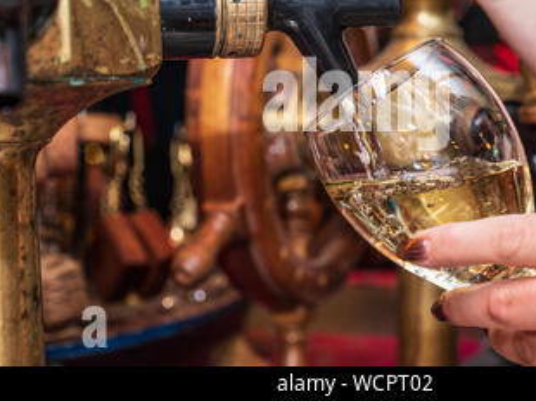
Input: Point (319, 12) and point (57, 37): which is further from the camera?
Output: Point (319, 12)
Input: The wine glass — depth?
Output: 22.4 inches
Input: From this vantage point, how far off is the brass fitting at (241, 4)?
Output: 21.3 inches
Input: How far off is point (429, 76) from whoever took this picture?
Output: 22.6 inches
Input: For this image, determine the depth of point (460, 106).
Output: 22.8 inches
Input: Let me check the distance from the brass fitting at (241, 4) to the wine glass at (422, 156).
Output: 3.9 inches
